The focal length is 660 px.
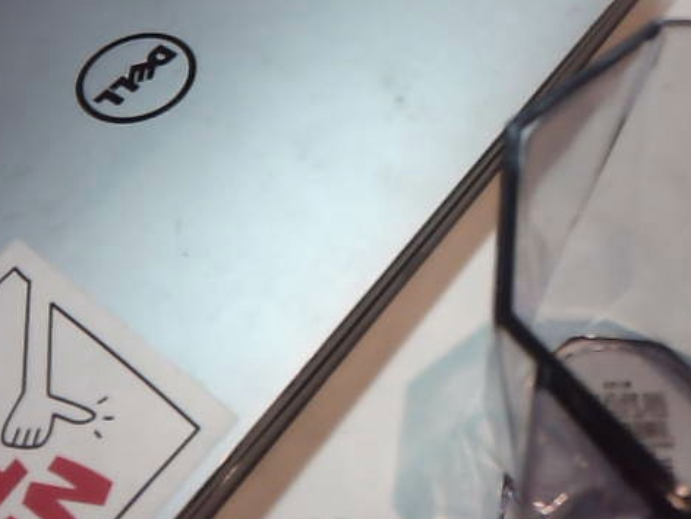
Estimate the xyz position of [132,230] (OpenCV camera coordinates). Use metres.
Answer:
(-0.062, -0.008, 0.199)

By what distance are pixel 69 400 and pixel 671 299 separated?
0.168 meters

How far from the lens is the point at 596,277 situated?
0.640ft

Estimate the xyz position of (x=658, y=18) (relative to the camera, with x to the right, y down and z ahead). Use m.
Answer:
(0.116, -0.090, 0.245)

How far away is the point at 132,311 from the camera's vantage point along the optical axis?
0.186 metres

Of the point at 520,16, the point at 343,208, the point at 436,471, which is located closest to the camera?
the point at 436,471

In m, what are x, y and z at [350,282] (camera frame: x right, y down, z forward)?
(0.001, 0.006, 0.183)

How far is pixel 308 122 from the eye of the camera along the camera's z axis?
212mm

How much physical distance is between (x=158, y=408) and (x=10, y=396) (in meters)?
0.039

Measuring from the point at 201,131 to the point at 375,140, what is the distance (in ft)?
0.182

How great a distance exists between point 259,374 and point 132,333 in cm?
3.8

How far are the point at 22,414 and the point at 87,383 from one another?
0.056ft

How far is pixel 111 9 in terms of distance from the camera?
0.816 ft

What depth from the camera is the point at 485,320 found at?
0.193 metres

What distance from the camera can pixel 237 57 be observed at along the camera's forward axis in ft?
0.753

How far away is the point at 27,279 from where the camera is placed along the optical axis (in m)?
0.195

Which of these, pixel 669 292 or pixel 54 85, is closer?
pixel 669 292

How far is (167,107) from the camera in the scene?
0.728 feet

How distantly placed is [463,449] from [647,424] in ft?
0.162

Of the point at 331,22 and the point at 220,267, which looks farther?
the point at 331,22

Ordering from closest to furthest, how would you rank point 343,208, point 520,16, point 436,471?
point 436,471 < point 343,208 < point 520,16

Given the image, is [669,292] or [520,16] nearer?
[669,292]

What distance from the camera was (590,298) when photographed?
0.192 meters
